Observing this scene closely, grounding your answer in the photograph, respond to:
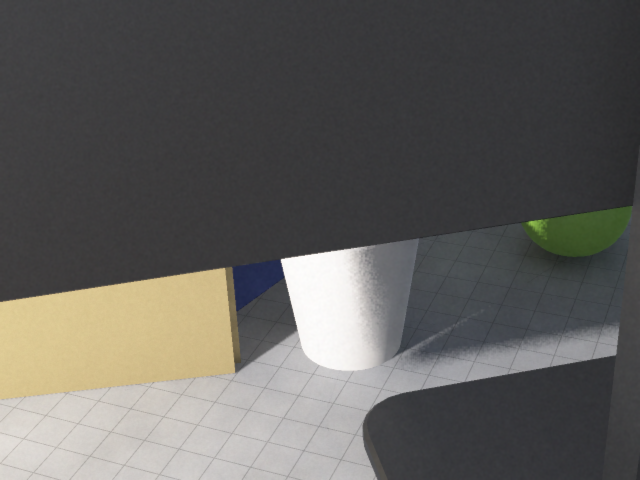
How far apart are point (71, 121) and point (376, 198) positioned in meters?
0.10

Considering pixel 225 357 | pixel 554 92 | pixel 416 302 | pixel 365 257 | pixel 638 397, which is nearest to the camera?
pixel 554 92

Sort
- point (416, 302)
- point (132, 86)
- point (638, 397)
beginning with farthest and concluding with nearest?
point (416, 302)
point (638, 397)
point (132, 86)

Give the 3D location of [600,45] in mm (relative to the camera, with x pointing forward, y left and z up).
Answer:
(358, -90, 62)

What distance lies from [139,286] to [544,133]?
0.23 m

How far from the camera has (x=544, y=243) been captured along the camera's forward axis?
0.63m

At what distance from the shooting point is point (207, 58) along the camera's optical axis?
0.33 metres

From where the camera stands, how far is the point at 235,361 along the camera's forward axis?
564 mm

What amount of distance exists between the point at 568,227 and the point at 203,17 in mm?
336

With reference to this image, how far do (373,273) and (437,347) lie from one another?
0.239 ft

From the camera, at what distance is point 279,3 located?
12.89 inches

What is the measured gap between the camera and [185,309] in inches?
21.06

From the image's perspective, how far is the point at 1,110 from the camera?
1.064ft

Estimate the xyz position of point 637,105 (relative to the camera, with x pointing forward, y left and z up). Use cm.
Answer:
(37.2, -10.6, 4.5)

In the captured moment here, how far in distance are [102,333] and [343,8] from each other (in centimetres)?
25.8

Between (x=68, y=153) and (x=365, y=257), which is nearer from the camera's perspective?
(x=68, y=153)

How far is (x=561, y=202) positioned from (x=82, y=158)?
0.531 ft

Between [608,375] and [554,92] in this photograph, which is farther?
[608,375]

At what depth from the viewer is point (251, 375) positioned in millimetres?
556

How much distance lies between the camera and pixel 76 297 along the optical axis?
20.62 inches

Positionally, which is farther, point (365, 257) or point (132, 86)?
point (365, 257)

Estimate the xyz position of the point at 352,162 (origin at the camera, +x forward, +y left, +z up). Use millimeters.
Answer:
(358, -10, 25)

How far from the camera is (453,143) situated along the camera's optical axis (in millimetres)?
363
